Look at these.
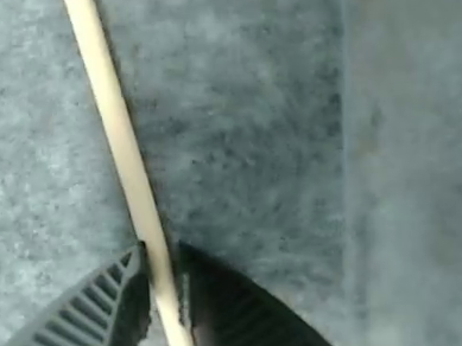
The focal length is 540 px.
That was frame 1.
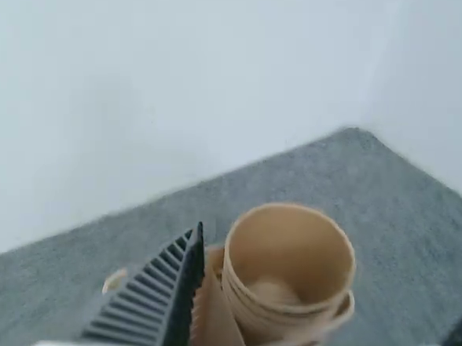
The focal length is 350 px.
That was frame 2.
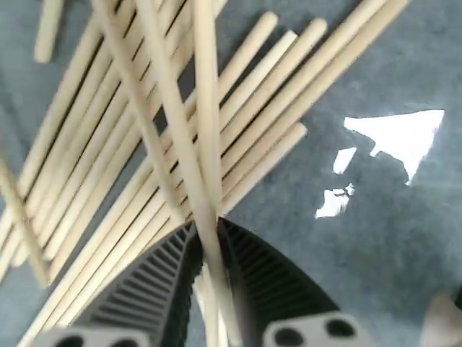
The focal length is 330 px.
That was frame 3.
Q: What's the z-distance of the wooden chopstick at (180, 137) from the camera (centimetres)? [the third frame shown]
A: Approximately 11.1 centimetres.
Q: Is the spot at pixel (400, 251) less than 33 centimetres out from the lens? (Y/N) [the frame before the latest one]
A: N
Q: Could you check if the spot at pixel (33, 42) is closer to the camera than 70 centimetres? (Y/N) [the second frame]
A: Y
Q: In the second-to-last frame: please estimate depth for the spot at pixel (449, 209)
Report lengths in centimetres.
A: That's 53.7 centimetres.
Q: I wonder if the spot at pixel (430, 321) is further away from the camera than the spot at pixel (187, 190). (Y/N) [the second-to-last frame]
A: N
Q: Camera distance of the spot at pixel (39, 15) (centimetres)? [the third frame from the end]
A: The depth is 9.4 centimetres.
